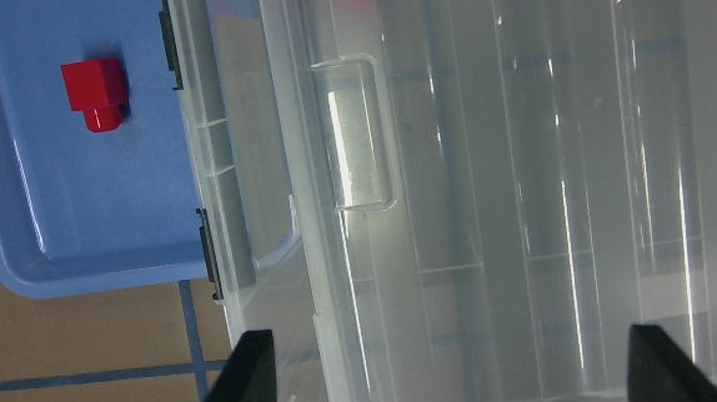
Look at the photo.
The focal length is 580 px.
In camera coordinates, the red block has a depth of 0.444 meters.
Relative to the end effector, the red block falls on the left.
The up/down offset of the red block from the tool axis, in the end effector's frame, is 0.058 meters up.
